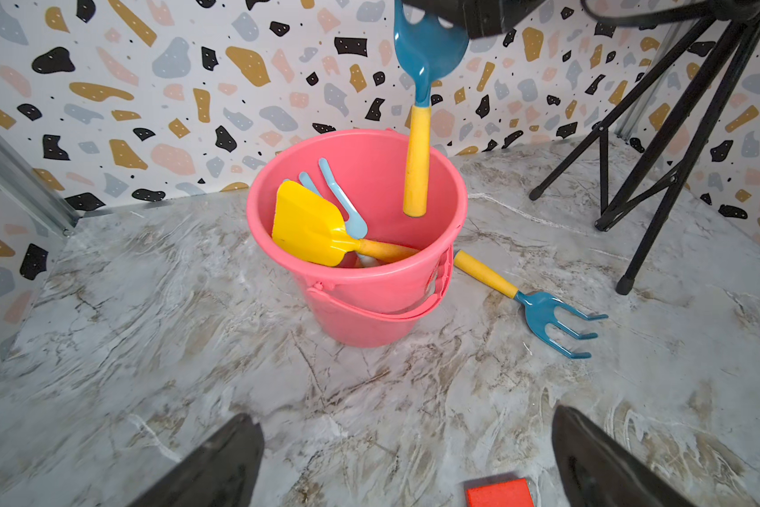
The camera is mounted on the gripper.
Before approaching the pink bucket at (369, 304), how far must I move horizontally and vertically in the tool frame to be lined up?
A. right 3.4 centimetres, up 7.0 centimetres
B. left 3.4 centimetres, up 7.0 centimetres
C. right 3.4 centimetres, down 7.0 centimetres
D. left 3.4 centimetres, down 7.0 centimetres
D.

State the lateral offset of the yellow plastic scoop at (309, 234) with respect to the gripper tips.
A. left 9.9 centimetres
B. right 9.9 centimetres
A.

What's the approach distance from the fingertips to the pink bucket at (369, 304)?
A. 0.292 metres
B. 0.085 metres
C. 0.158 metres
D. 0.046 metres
C.

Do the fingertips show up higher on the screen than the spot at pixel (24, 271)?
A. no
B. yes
A.

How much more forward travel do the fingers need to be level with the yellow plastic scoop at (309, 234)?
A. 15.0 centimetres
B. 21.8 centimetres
B.

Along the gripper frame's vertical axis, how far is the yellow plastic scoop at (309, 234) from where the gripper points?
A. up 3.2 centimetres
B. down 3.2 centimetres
B.

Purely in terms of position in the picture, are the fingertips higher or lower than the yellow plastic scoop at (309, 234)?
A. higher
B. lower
B.

